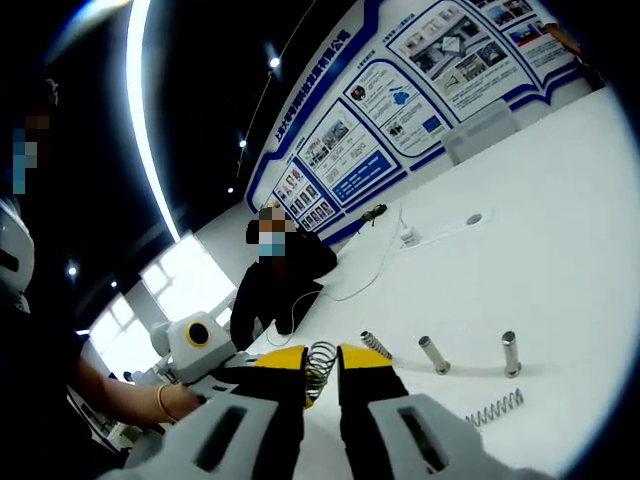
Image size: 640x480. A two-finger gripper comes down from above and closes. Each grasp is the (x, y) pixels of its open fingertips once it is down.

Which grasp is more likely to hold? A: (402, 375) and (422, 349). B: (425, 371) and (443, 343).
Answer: B

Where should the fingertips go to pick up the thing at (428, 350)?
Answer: [[422, 366], [448, 346]]

